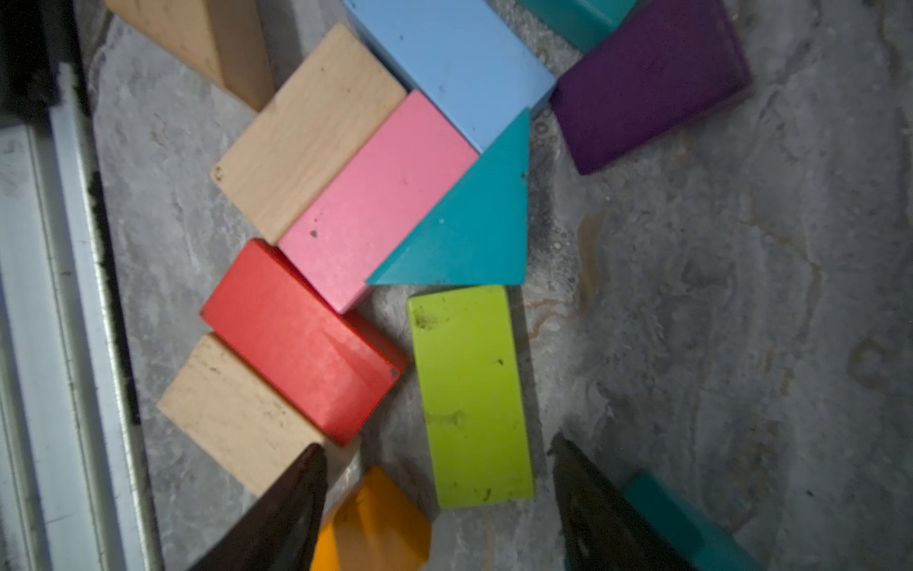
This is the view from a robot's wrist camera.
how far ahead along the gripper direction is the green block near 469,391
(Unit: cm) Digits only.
0.7

